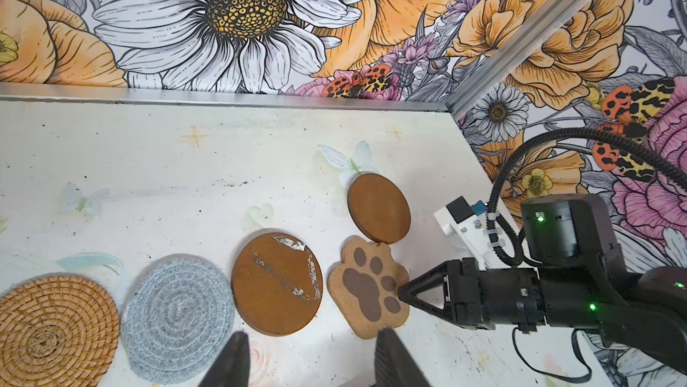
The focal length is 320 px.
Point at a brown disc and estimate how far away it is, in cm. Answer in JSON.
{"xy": [276, 279], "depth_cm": 37.4}
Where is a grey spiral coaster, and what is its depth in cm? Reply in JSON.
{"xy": [178, 323], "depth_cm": 31.5}
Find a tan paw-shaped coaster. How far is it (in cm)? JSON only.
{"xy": [365, 281], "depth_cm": 42.7}
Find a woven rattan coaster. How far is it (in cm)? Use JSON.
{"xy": [35, 352], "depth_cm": 26.5}
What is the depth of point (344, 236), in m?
0.46
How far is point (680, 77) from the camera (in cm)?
49.3
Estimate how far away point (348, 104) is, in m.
0.62
